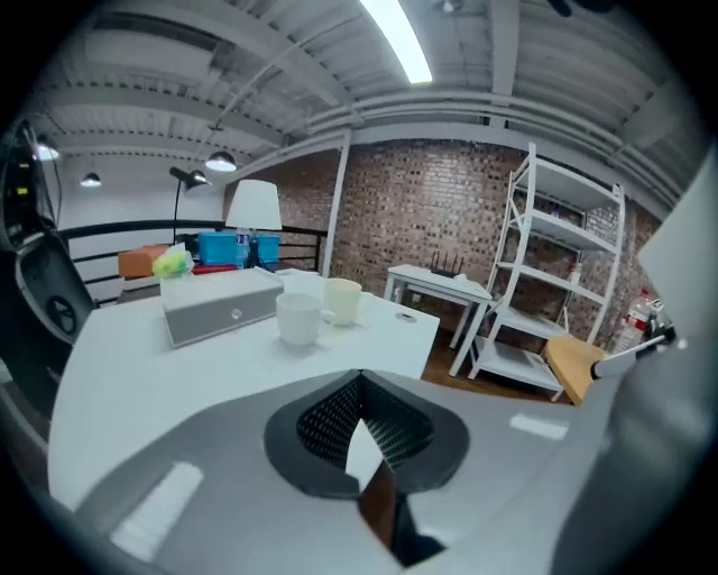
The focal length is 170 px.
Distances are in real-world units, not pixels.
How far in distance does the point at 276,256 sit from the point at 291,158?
126.46 inches

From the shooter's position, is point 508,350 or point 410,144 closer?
point 508,350

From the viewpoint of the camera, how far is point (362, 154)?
6.865 feet

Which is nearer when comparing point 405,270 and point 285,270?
point 285,270

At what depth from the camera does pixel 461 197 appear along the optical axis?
5.251ft

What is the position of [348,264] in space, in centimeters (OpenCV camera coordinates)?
(-14.2, -32.7, 250.6)

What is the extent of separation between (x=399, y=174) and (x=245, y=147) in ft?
14.068

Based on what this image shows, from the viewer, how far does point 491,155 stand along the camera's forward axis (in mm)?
1314

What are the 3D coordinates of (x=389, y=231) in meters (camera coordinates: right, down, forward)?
(0.413, -0.703, 2.102)

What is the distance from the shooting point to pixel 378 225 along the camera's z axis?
85.16 inches

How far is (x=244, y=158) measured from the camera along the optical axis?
11.648 ft

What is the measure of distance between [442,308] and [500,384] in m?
1.032

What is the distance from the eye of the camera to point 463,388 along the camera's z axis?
1120mm

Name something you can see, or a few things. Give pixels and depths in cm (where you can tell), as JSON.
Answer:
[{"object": "white cup", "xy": [298, 318], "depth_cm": 25.4}, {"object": "white shelf rack", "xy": [549, 280]}, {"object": "grey flat box", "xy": [220, 309], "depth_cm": 25.2}, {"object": "cream cup", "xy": [343, 301], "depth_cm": 35.8}]

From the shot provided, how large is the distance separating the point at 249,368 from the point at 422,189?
2255 mm

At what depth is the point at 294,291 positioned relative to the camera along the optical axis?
532 millimetres

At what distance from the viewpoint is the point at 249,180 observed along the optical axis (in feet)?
1.560

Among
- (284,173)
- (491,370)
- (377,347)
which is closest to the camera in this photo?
(377,347)
